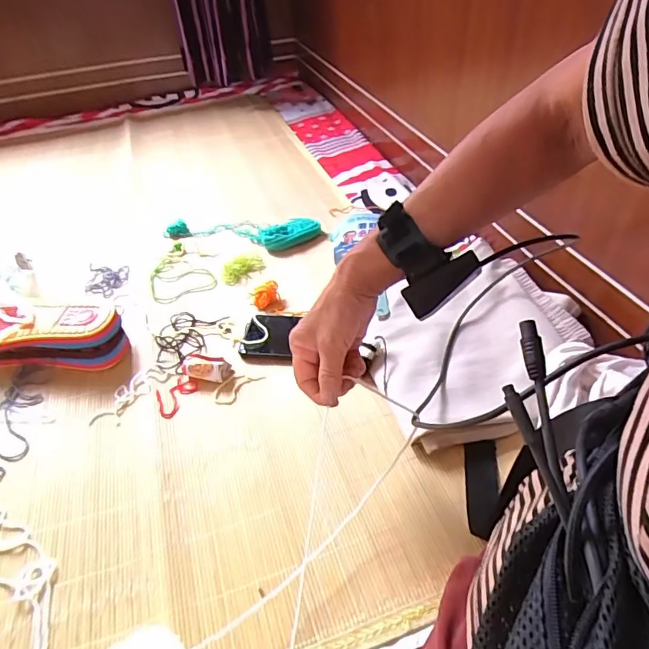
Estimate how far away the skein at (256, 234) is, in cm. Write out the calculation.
Opposite edges: (166, 237), (325, 234)
True size ≈ 28.8 cm
Size in pixels = √((325 - 166)² + (237 - 234)²) = 159 px
Focal length ≈ 470 px
Depth = focal length × true size / size in pixels = 470 × 28.8 / 159 = 85.1 cm
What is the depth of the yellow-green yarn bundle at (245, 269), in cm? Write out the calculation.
Opposite edges: (223, 280), (261, 258)
True size ≈ 7.3 cm
Size in pixels = √((261 - 223)² + (280 - 258)²) = 44 px
Depth = focal length × true size / size in pixels = 470 × 7.3 / 44 = 78.0 cm
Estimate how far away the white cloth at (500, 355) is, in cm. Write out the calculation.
Opposite edges: (365, 337), (642, 369)
True size ≈ 34.3 cm
Size in pixels = √((642 - 365)² + (369 - 337)²) = 279 px
Depth = focal length × true size / size in pixels = 470 × 34.3 / 279 = 57.8 cm
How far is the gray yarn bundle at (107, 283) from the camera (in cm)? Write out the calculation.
Opposite edges: (87, 281), (127, 281)
True size ≈ 6.7 cm
Size in pixels = 127 - 87 = 40 px
Depth = focal length × true size / size in pixels = 470 × 6.7 / 40 = 78.7 cm
